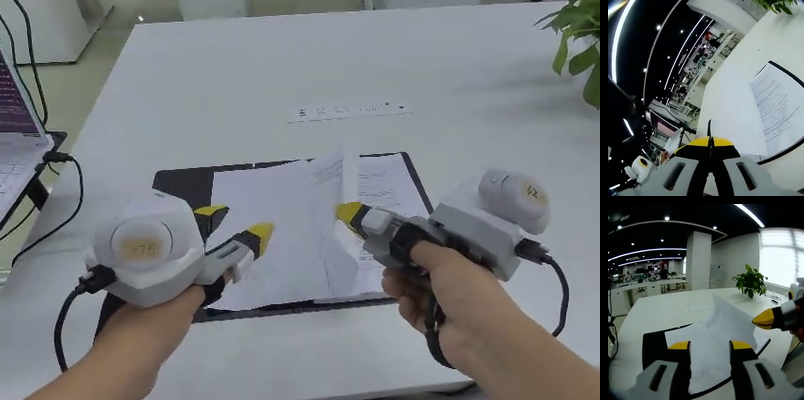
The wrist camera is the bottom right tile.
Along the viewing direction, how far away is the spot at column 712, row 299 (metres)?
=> Estimated at 0.816 metres.
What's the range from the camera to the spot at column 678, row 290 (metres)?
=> The depth is 4.421 metres.
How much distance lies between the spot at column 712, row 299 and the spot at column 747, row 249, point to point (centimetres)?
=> Close to 260.9 centimetres.
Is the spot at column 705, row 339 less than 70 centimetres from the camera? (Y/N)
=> Y
